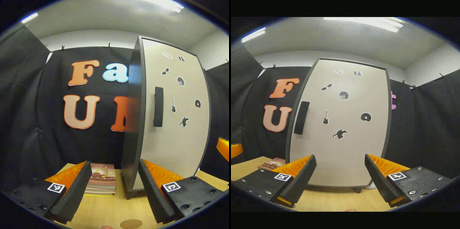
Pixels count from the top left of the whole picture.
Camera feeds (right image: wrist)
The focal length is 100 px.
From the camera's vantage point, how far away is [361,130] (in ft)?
1.251

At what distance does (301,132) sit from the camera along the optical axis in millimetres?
325

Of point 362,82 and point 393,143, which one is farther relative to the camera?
point 393,143

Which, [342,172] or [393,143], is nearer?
[342,172]

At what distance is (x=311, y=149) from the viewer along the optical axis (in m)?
0.338

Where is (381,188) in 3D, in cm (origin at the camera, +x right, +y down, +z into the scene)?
(3.8, 8.4, 7.0)

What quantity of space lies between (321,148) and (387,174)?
302mm

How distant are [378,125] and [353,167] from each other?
21.7cm

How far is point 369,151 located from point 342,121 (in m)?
0.174

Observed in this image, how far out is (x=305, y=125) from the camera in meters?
0.353

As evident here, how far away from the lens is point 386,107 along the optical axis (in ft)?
1.364

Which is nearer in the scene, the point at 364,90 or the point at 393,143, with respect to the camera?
the point at 364,90

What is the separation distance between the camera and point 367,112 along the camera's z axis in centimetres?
40.0

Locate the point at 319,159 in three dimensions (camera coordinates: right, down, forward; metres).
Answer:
(-0.098, 0.192, 0.335)

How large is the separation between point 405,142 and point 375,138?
2.699ft

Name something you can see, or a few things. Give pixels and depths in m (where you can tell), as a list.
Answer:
- dark vertical handle (301, 117): 0.337 m
- table (333, 200)

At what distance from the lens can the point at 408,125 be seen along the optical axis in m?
0.991

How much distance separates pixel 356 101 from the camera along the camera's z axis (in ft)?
1.335
